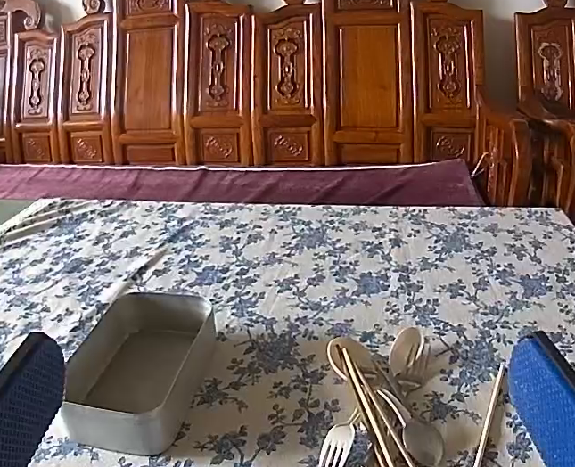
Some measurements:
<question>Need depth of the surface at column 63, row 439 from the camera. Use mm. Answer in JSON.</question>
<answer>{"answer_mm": 486}</answer>
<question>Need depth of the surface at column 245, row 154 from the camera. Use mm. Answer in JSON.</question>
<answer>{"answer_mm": 1697}</answer>
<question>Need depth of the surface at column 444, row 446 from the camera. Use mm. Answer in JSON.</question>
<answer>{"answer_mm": 466}</answer>
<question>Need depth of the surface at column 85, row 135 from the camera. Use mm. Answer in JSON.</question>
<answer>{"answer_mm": 1791}</answer>
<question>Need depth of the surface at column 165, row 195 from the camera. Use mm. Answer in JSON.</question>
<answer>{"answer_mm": 1449}</answer>
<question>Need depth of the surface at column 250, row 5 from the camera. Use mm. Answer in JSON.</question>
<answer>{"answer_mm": 1621}</answer>
